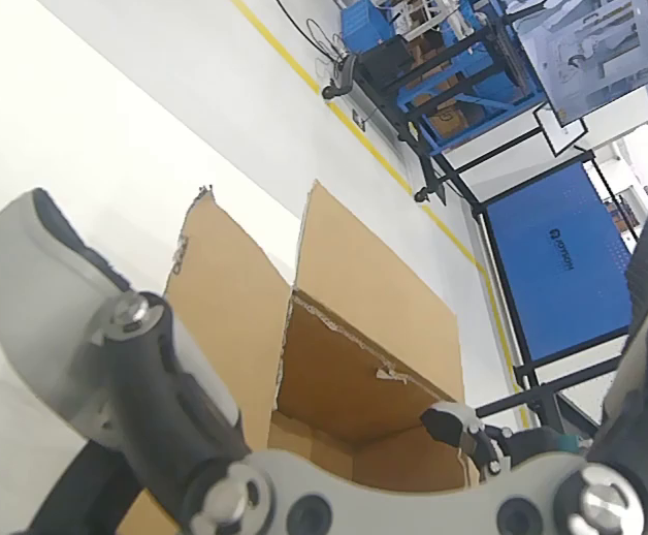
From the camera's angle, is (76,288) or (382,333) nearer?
(76,288)

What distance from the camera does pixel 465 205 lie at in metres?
3.906

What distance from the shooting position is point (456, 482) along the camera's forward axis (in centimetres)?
54.9

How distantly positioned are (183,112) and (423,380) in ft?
4.587

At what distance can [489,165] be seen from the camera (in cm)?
380.3

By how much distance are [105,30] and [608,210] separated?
329.0cm

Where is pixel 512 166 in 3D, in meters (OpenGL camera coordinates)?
(1.515, 0.791, -3.787)

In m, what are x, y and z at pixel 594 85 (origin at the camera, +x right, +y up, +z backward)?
(1.600, 1.059, -2.592)

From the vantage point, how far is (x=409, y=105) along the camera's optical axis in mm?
3202

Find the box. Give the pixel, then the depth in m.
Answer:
(362, 331), 0.469 m

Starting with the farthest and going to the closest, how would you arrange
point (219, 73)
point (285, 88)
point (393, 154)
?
point (393, 154) → point (285, 88) → point (219, 73)

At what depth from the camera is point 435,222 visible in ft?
10.466

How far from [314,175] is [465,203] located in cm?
210.4

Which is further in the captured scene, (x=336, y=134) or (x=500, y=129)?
(x=500, y=129)

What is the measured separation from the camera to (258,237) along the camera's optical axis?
663 millimetres

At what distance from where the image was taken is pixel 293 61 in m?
2.413

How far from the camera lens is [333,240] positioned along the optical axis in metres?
0.476

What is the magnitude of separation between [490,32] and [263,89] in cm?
136.4
